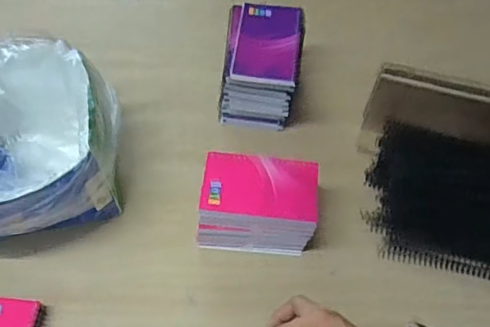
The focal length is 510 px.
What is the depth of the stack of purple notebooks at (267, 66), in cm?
70.1
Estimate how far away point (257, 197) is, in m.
0.566
